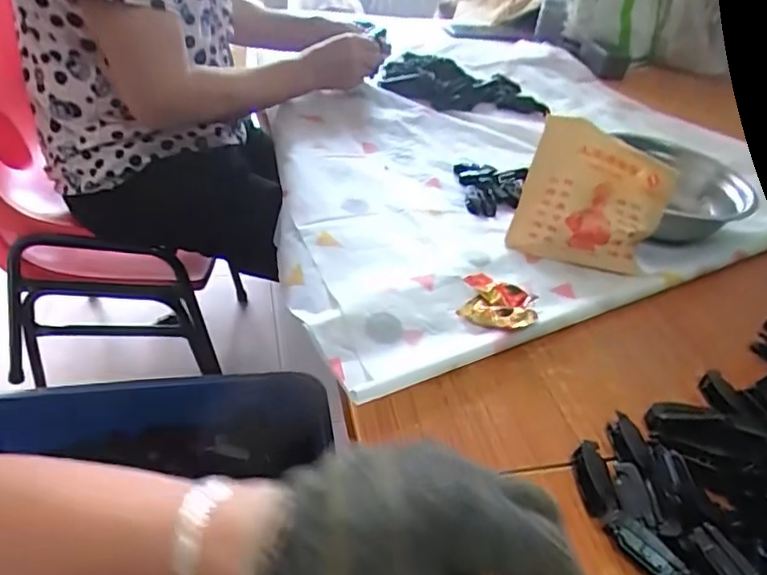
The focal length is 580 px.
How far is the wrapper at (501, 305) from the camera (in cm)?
52.4
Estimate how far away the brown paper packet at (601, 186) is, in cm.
58.2
